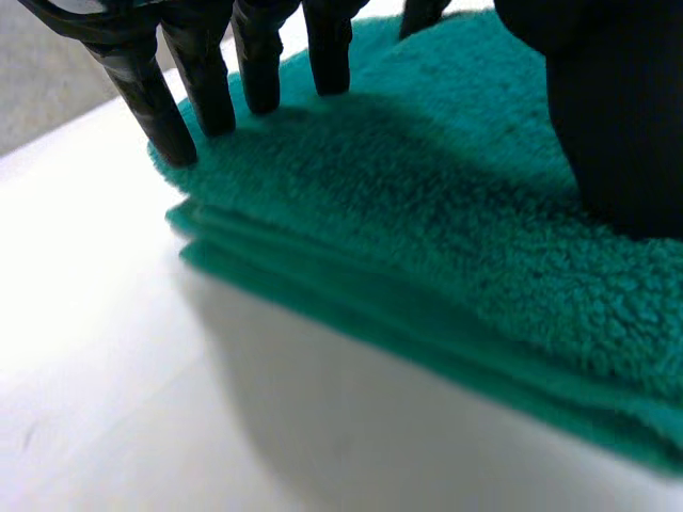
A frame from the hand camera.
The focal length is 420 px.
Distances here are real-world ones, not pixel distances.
The spot at pixel (68,239) and the spot at pixel (95,272) are 5.6 cm apart.
When the spot at pixel (68,239) and the spot at pixel (69,125) are compared by distance to the camera, the closer is the spot at pixel (68,239).
Of the spot at pixel (18,204) and the spot at pixel (104,240), the one sitting further away is the spot at pixel (18,204).
Of the spot at pixel (66,187) and the spot at pixel (95,272), the one nearer the lens is the spot at pixel (95,272).
